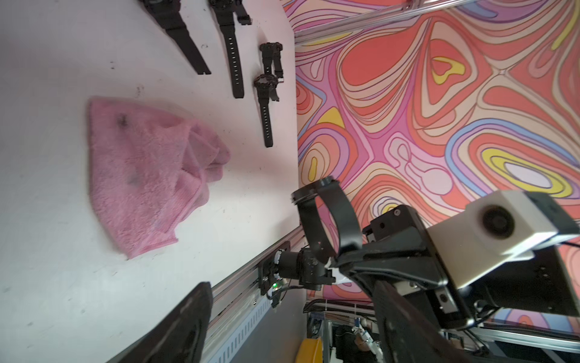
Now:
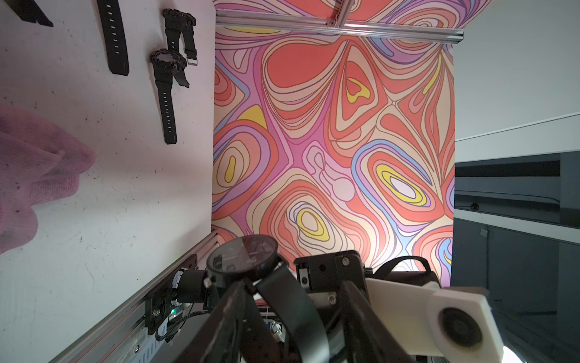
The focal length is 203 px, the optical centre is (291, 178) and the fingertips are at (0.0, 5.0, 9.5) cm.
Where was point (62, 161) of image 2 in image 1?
[218, 155]
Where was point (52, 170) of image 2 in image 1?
[213, 160]
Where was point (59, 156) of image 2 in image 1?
[218, 151]
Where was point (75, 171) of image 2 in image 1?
[222, 162]
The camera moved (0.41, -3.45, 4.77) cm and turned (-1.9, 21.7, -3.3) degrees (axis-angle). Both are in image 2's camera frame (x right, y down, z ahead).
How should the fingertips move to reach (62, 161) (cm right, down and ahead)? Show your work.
Same point in image 1: (218, 155)
Lens distortion: small
Corrected for the turn = (218, 155) rotated by (1.9, -21.7, 3.3) degrees = (113, 133)
Disparity in x = 113 - 62 = 51 px
Pixels from centre = 113 - 291 = -178 px
Depth = (focal length × move right - pixels from centre × move ahead) / disparity = (203 × 0.41 - (-178) × 4.77) / 51 = (83.23 - (-849.06)) / 51 = 932.29 / 51 = 18.3 cm
Right of the camera = (x - centre x) × depth / focal length = (62 - 291) × 18.3 / 203 = -20.6 cm
Down from the camera = (y - centre y) × depth / focal length = (161 - 178) × 18.3 / 203 = -1.5 cm
Offset = (right, down, depth) - fingertips = (-20.6, -1.5, 18.3) - (0.0, 5.0, 9.5) = (-20.6, -6.5, 8.8) cm
Would closing now pinch that exact spot? no
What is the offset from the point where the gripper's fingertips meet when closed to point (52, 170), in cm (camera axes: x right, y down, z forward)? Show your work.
Same point in image 1: (213, 160)
Lens distortion: small
Corrected for the turn = (213, 160) rotated by (1.9, -21.7, 3.3) degrees = (105, 139)
Disparity in x = 105 - 52 = 53 px
Pixels from centre = 105 - 291 = -186 px
Depth = (focal length × move right - pixels from centre × move ahead) / disparity = (203 × 0.41 - (-186) × 4.77) / 53 = (83.23 - (-887.22)) / 53 = 970.45 / 53 = 18.3 cm
Right of the camera = (x - centre x) × depth / focal length = (52 - 291) × 18.3 / 203 = -21.5 cm
Down from the camera = (y - centre y) × depth / focal length = (170 - 178) × 18.3 / 203 = -0.7 cm
Offset = (right, down, depth) - fingertips = (-21.5, -0.7, 18.3) - (0.0, 5.0, 9.5) = (-21.5, -5.7, 8.8) cm
Would closing now pinch that exact spot? no
